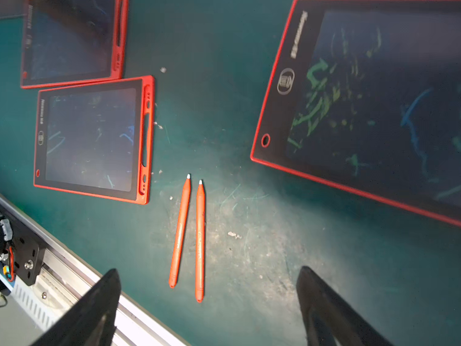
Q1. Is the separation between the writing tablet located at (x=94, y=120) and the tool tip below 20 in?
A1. Yes

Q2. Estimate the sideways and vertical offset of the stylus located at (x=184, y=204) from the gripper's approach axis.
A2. 0.9 in to the left, 1.9 in down

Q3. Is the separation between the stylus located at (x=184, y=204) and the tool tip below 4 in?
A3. No

